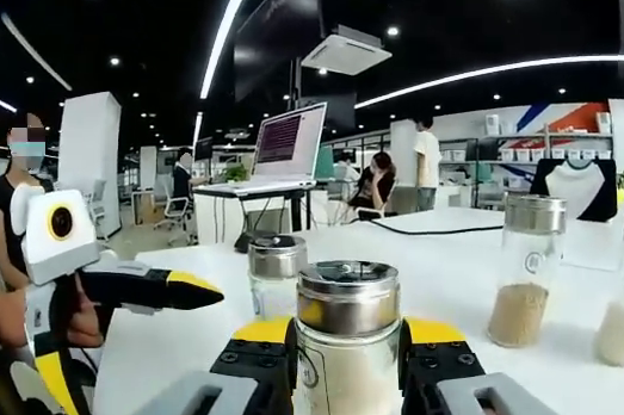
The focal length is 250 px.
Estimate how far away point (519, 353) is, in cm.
13.9
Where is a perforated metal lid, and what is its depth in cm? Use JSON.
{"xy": [348, 296], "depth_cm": 8.7}
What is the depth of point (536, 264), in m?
0.14
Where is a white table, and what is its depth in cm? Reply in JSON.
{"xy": [184, 361], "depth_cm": 13.4}
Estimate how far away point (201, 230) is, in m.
1.76
